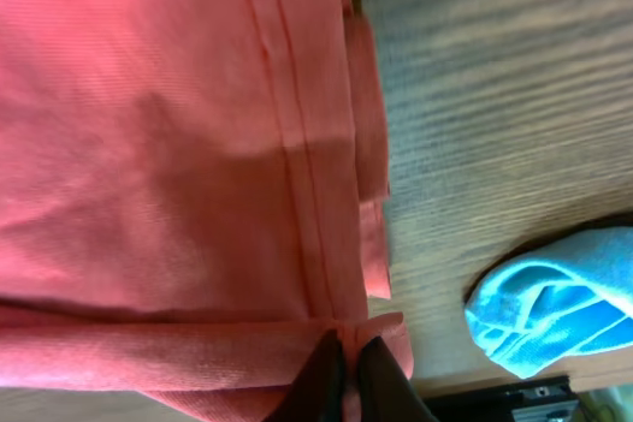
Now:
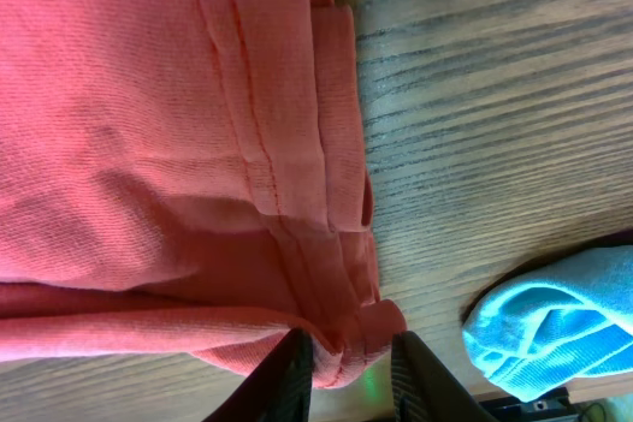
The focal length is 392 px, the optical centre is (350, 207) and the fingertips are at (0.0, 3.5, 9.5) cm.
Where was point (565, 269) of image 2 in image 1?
[557, 249]
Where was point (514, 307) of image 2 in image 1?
[511, 285]
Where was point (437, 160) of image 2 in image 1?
[438, 146]
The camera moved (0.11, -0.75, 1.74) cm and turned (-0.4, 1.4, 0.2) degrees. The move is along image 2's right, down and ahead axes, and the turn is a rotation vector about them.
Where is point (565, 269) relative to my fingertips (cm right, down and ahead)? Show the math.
Match in image 1: (557, 249)
Lens distortion: small
Without the rotation = (557, 249) rotated by (0.4, -1.4, -0.2) degrees = (545, 245)
Disparity in y = 245 − 269 = -24 px
Pixels from centre = 245 − 207 = 38 px
Depth = (focal length × move down − pixels from centre × move ahead) ÷ disparity = (392 × (-0.75) − 38 × 1.74) ÷ (-24) = (-294 − 66.12) ÷ (-24) = -360.12 ÷ (-24) = 15.0 cm
Right of the camera = (x − centre x) × depth ÷ focal length = (565 − 350) × 15.0 ÷ 392 = 8.2 cm
Down from the camera = (y − centre y) × depth ÷ focal length = (269 − 207) × 15.0 ÷ 392 = 2.4 cm
Offset = (right, down, depth) − fingertips = (8.2, 2.4, 15.0) − (0.0, 3.5, 9.5) = (8.2, -1.1, 5.5) cm
Between the fingers? no
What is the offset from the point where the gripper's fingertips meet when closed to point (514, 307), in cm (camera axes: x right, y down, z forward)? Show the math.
Match in image 1: (511, 285)
Lens distortion: small
Without the rotation = (511, 285) rotated by (0.4, -1.4, -0.2) degrees = (500, 281)
Disparity in y = 281 − 307 = -26 px
Pixels from centre = 281 − 207 = 74 px
Depth = (focal length × move down − pixels from centre × move ahead) ÷ disparity = (392 × (-0.75) − 74 × 1.74) ÷ (-26) = (-294 − 128.76) ÷ (-26) = -422.76 ÷ (-26) = 16.3 cm
Right of the camera = (x − centre x) × depth ÷ focal length = (514 − 350) × 16.3 ÷ 392 = 6.8 cm
Down from the camera = (y − centre y) × depth ÷ focal length = (307 − 207) × 16.3 ÷ 392 = 4.2 cm
Offset = (right, down, depth) − fingertips = (6.8, 4.2, 16.3) − (0.0, 3.5, 9.5) = (6.8, 0.7, 6.8) cm
Between the fingers? no
